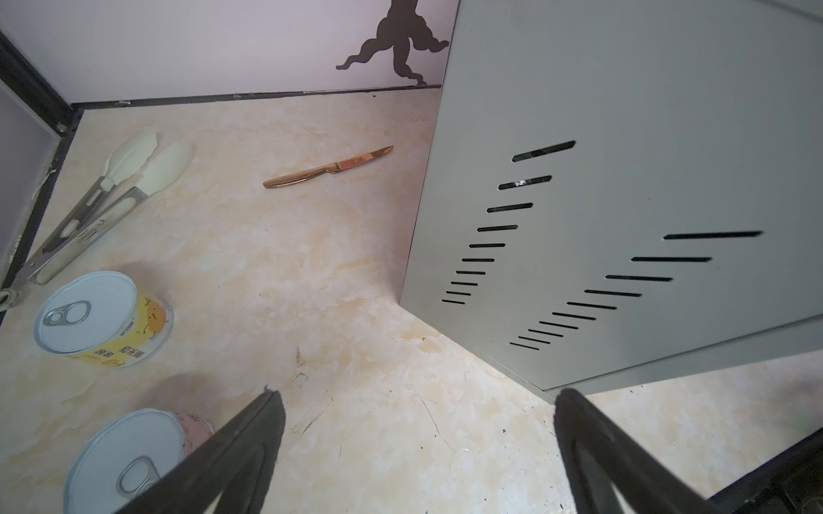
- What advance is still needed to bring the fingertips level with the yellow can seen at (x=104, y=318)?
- Approx. 14.9 cm.
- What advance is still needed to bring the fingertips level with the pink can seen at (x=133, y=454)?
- Approx. 7.0 cm.
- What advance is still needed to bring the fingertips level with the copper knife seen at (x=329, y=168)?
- Approx. 40.5 cm.
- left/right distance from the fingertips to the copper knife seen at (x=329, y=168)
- Left by 13.3 cm.
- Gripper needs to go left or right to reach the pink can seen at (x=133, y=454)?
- Left.
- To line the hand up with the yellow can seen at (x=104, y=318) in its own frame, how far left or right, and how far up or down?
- Left by 28.2 cm, down by 8.7 cm.
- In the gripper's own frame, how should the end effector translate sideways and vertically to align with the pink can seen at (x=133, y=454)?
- Left by 21.3 cm, down by 14.4 cm.
